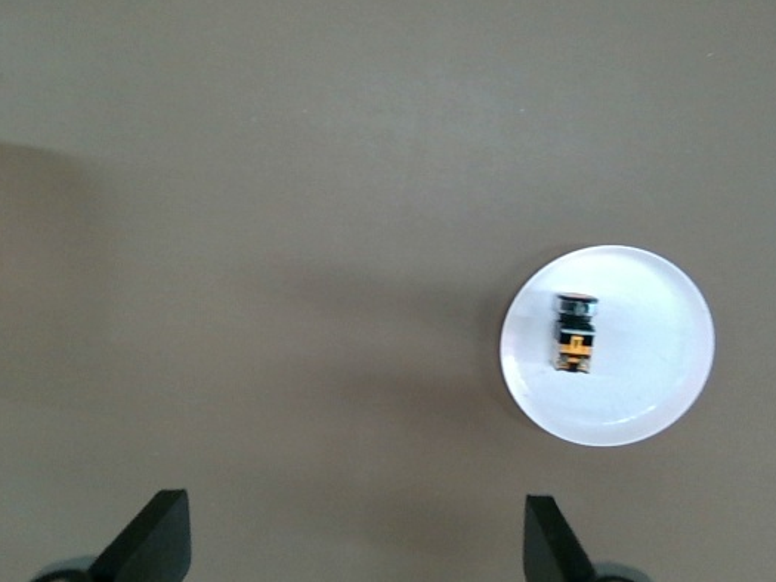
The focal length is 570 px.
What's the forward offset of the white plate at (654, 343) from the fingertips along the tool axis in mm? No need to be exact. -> Approximately 348 millimeters
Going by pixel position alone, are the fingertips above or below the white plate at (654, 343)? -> Below
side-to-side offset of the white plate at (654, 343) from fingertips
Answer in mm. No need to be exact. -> 243 millimeters right
